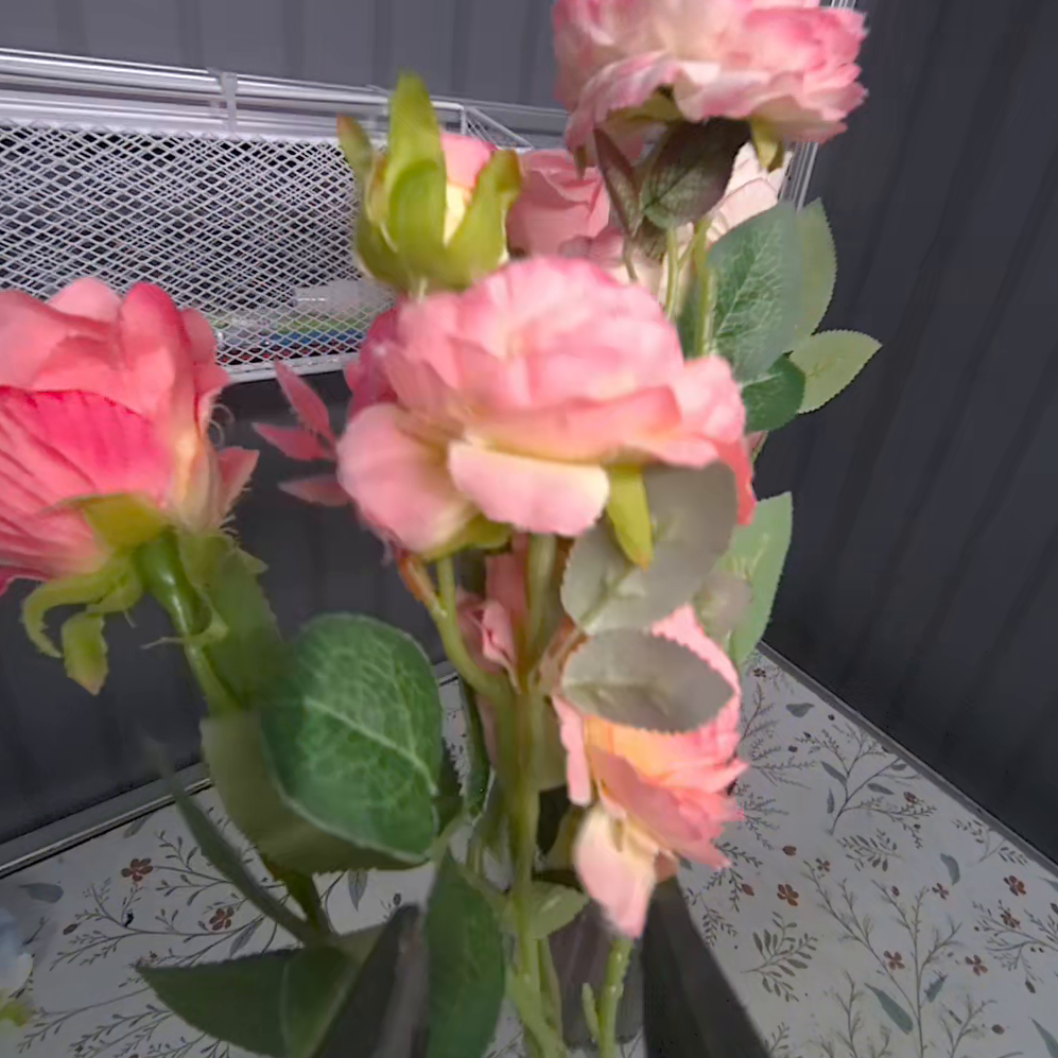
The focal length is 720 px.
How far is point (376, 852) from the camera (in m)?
0.136
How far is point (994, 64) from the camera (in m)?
0.554
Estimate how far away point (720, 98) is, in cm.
15.4
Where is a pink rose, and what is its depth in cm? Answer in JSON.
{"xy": [697, 13], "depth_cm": 14.9}
